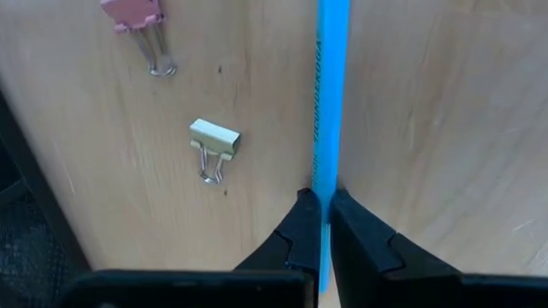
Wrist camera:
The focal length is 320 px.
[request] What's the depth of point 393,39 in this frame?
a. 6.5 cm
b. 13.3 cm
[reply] a. 6.5 cm
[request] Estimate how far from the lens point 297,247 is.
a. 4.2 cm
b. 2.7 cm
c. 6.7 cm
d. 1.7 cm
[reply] c. 6.7 cm
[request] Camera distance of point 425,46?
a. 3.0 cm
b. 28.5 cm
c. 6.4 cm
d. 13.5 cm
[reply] c. 6.4 cm
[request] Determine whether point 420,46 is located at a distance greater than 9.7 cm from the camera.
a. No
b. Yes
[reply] a. No
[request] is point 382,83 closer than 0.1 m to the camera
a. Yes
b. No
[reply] a. Yes
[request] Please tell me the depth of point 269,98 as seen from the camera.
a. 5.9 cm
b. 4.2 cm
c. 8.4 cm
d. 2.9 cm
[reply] c. 8.4 cm
